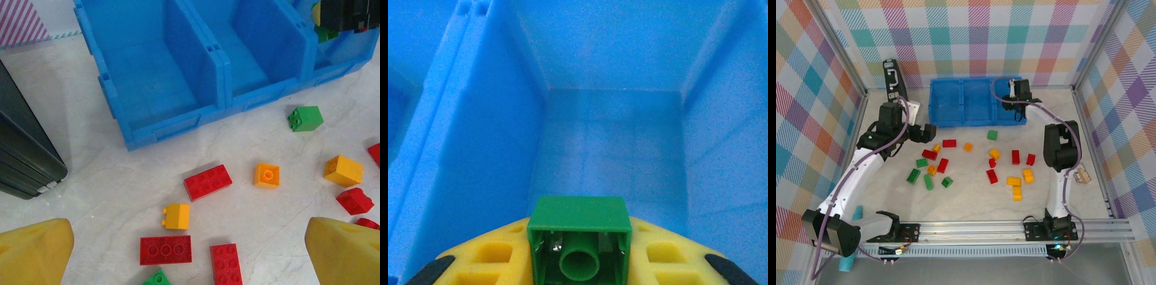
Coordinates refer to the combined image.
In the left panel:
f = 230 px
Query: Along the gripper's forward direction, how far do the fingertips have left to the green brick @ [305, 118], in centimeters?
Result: About 28.9 centimeters along the axis.
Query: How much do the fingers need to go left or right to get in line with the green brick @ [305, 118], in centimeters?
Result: I'd say 19.4 centimeters to the right.
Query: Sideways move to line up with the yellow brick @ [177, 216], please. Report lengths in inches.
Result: It comes to 0.5 inches to the left.
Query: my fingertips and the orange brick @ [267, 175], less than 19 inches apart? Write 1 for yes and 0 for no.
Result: 1
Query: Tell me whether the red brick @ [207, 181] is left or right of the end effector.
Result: Looks like right.
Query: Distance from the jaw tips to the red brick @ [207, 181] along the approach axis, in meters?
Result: Estimated 0.207 meters.
